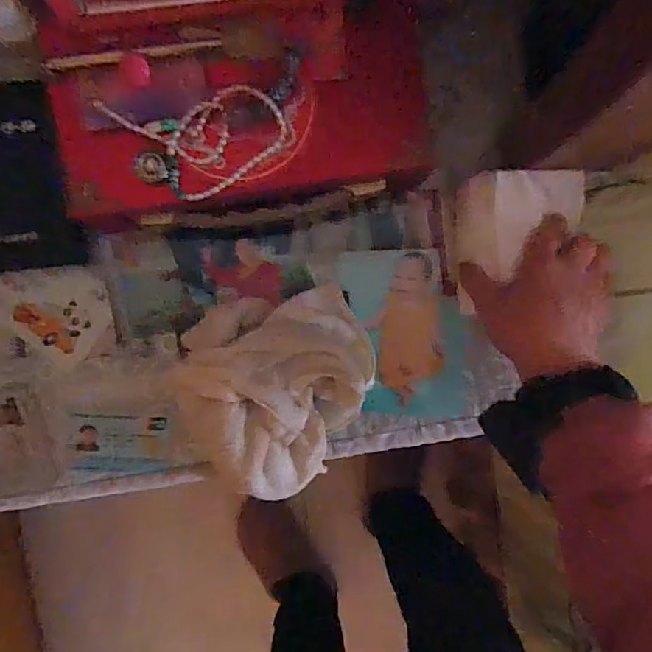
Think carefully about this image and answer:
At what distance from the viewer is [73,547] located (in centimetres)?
92.1

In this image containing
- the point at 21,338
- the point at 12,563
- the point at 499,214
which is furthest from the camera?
the point at 12,563

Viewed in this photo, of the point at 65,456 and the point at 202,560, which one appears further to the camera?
the point at 202,560

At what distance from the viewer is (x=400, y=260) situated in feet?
1.504

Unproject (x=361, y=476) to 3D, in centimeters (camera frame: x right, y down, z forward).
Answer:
(6.0, 25.5, 89.3)

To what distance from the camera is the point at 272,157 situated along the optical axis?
374mm

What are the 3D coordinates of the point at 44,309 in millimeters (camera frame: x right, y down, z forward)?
(-231, -13, 441)

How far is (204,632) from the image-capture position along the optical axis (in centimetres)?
96.7

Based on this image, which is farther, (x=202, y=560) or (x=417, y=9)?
(x=202, y=560)

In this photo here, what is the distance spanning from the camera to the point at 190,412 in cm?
42.1

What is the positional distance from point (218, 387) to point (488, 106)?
0.998ft

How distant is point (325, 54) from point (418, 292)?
0.198 metres

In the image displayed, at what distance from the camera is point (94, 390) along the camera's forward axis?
449 mm

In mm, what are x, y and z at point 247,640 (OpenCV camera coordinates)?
(-144, 580, 961)

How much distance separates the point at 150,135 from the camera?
366 millimetres

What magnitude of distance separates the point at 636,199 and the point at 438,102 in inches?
7.17

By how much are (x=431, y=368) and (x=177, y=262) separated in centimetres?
23.6

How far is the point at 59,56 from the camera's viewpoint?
35.7cm

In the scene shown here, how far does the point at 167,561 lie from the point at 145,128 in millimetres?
859

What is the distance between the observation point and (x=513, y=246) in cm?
40.2

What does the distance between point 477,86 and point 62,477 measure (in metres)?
0.464

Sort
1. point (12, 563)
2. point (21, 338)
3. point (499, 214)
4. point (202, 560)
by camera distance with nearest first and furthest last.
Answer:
point (499, 214) → point (21, 338) → point (12, 563) → point (202, 560)
